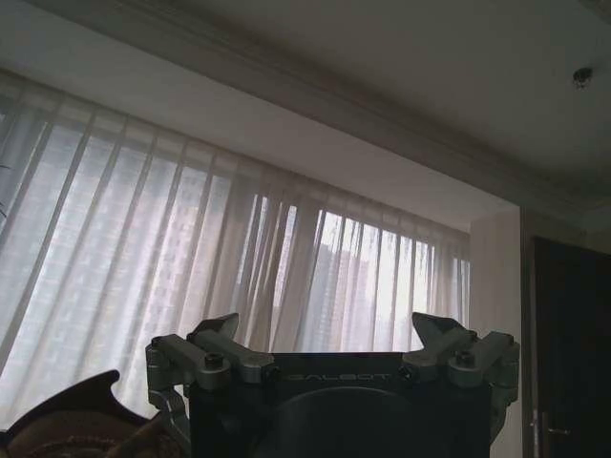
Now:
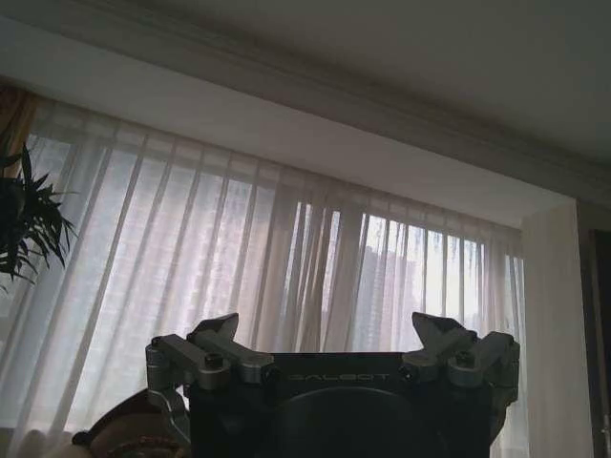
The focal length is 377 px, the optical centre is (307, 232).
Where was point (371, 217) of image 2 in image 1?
[328, 213]
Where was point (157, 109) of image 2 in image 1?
[106, 85]
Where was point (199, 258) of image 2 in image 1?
[148, 247]
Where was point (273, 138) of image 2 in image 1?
[231, 126]
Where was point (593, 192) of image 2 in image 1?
[535, 201]
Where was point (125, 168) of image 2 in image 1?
[68, 146]
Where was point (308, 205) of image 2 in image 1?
[265, 198]
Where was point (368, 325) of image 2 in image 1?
[319, 322]
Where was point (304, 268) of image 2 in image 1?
[257, 262]
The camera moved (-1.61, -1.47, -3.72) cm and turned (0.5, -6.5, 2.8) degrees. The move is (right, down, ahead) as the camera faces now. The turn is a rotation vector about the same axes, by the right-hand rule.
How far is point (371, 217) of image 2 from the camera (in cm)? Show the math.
In image 1: (328, 213)
Lens distortion: small
Corrected for the turn = (328, 213) rotated by (-0.5, 6.5, -2.8) degrees = (370, 214)
Disparity in y = 214 − 217 = -3 px, too small to triangulate
Depth by eye ≈ 291.1 cm
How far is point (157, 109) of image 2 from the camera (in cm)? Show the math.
In image 1: (106, 85)
Lens distortion: small
Corrected for the turn = (106, 85) rotated by (-0.5, 6.5, -2.8) degrees = (152, 105)
Disparity in x = 152 − 157 = -5 px, too small to triangulate
Depth by eye ≈ 210.6 cm
